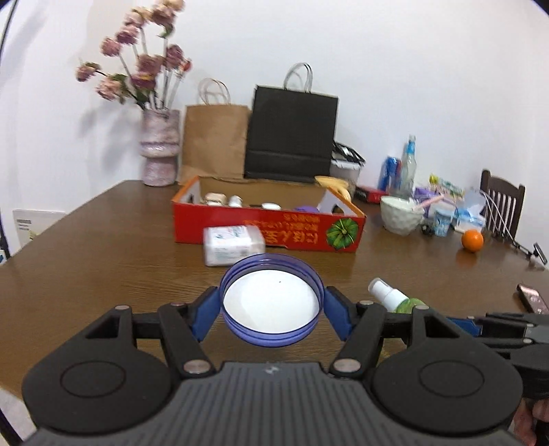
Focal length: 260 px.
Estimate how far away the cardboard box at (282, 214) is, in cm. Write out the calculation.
Actual size ~ 32.0 cm
Edge pixels: (172, 208), (365, 219)
Apparent size = sqrt((365 - 172)**2 + (219 - 208)**2) = 193 px
Depth = focal length * actual size / apparent size = 260 * 32.0 / 193 = 43.1 cm
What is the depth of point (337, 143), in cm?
78.9
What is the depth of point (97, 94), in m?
0.680
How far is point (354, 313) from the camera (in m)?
0.106
